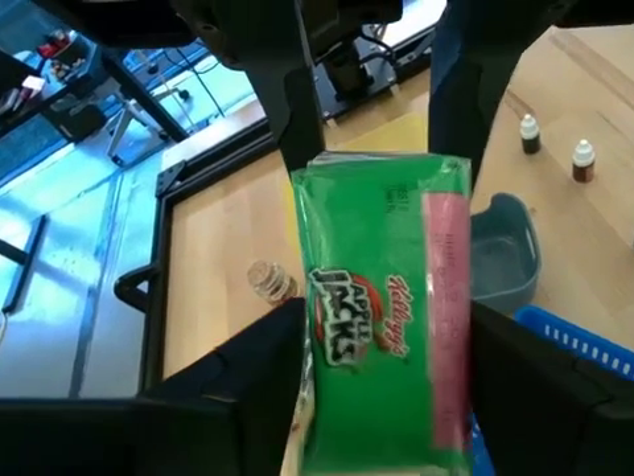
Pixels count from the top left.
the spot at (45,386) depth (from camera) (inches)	80.2
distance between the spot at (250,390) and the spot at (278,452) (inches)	1.0
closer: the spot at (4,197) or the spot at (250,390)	spot at (250,390)
